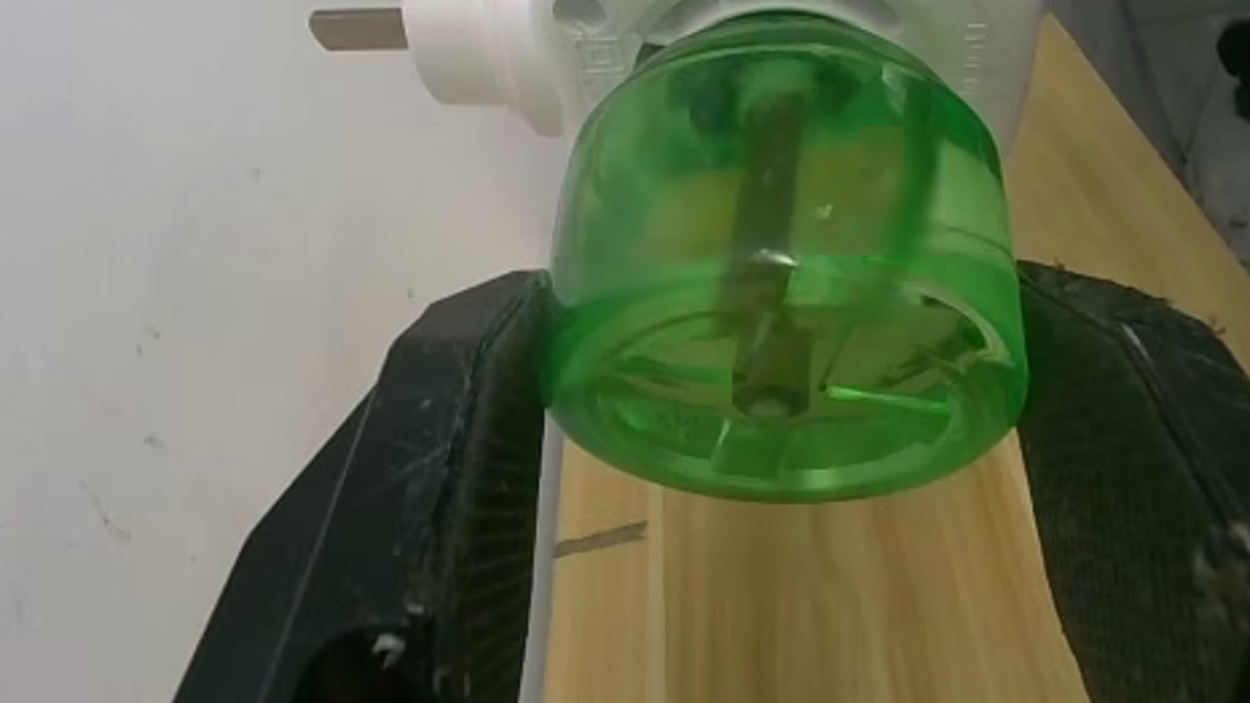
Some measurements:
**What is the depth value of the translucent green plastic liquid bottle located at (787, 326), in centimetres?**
About 8.4 centimetres.

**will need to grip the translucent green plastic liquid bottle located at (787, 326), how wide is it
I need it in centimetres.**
About 3.9 centimetres.

